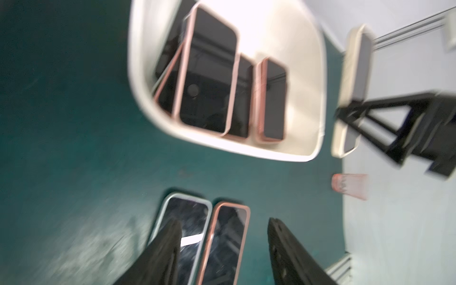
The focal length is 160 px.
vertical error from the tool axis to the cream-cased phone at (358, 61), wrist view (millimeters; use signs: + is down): -78
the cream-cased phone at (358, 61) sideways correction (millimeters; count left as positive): -159
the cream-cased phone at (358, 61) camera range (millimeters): 191
